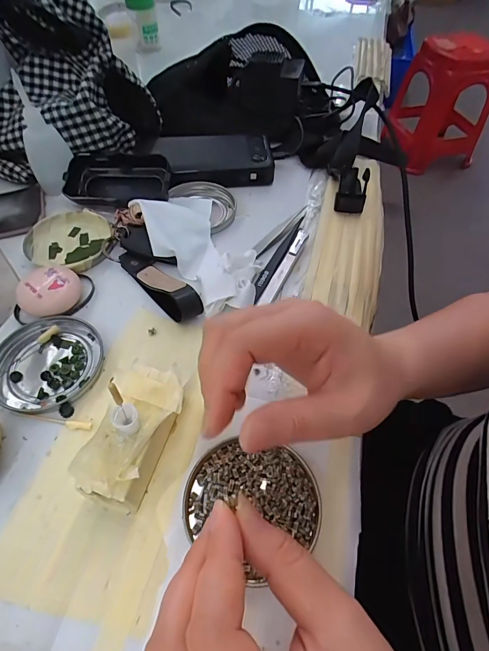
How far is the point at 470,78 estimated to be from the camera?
1626 millimetres

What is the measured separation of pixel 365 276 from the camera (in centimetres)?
32.9

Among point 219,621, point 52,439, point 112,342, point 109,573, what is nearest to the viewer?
point 219,621

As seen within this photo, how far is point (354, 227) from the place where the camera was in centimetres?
36.6

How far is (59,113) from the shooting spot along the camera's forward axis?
36.5 centimetres

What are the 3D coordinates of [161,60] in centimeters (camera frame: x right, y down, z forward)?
(-15.2, -48.8, 66.2)

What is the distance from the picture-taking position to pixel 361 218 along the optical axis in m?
0.369

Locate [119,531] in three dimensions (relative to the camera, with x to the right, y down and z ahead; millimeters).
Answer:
(-73, 121, 211)

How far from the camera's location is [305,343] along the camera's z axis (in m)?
0.166

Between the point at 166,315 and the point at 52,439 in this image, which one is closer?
the point at 52,439

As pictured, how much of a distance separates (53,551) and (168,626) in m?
0.121

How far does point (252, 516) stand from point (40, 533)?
143 millimetres

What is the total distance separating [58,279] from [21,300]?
3.2 cm

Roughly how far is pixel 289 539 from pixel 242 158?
1.215ft

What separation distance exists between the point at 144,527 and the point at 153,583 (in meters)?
0.029

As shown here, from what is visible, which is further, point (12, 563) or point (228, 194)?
point (228, 194)

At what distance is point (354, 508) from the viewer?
0.754 ft

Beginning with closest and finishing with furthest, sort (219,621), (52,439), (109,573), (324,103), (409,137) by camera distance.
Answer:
1. (219,621)
2. (109,573)
3. (52,439)
4. (324,103)
5. (409,137)

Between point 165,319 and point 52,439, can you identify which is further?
point 165,319

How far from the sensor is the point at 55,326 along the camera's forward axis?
287mm

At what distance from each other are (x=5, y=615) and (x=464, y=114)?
2.308 m

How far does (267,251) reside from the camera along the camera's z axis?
341 mm

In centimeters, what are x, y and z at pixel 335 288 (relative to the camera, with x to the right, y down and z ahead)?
(8.0, -3.3, 31.4)
